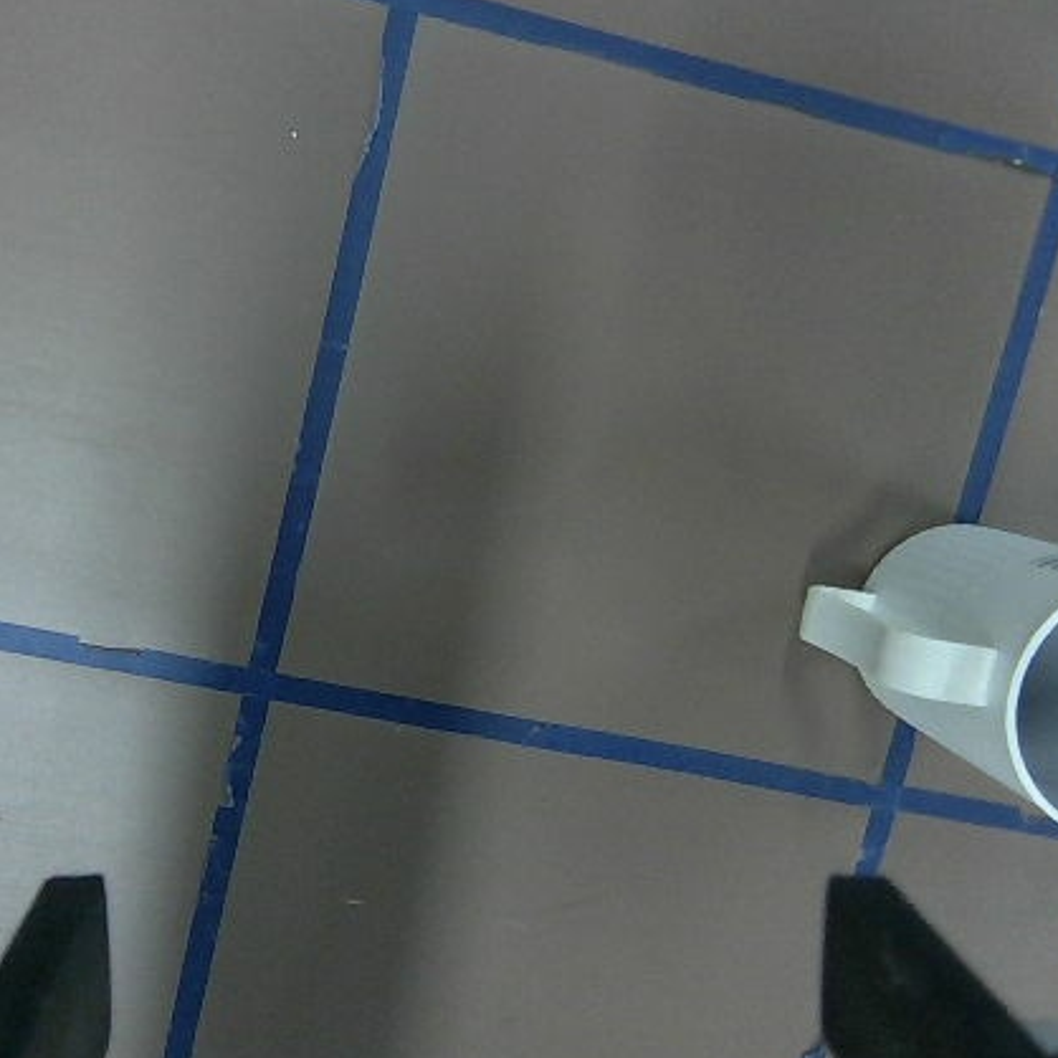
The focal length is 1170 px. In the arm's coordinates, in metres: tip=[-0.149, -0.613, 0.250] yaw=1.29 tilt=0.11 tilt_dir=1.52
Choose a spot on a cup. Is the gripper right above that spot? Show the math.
Cup: pixel (1021, 649)
Going straight down, the gripper lands at: (330, 589)
Gap right in the picture ≈ 0.192 m
Gap up in the picture ≈ -0.009 m
Picture right, in the arm's axes = (cos(yaw), sin(yaw)) = (cos(1.29), sin(1.29)) = (0.277, 0.961)
Picture up, in the arm's axes = (-sin(yaw), cos(yaw)) = (-0.961, 0.277)
Move = gap right × picture right + gap up × picture up = 0.192 × (0.277, 0.961) + (-0.009) × (-0.961, 0.277) = (0.062, 0.182) m
Goal = tip + move = (-0.149, -0.613) + (0.062, 0.182) = (-0.087, -0.431) m
Distance to move = √(0.062² + 0.182²) = 0.192 m
Lined up (within 0.02 m)? 0.192 ≥ 0.02, so no
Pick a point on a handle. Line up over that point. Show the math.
Handle: pixel (920, 666)
Going straight down, the gripper lands at: (330, 589)
Gap right in the picture ≈ 0.168 m
Gap up in the picture ≈ -0.016 m
Picture right, in the arm's axes = (cos(yaw), sin(yaw)) = (cos(1.29), sin(1.29)) = (0.277, 0.961)
Picture up, in the arm's axes = (-sin(yaw), cos(yaw)) = (-0.961, 0.277)
Move = gap right × picture right + gap up × picture up = 0.168 × (0.277, 0.961) + (-0.016) × (-0.961, 0.277) = (0.062, 0.157) m
Goal = tip + move = (-0.149, -0.613) + (0.062, 0.157) = (-0.087, -0.456) m
Distance to move = √(0.062² + 0.157²) = 0.169 m
Already lined up (within 0.02 m)? 0.169 ≥ 0.02, so no
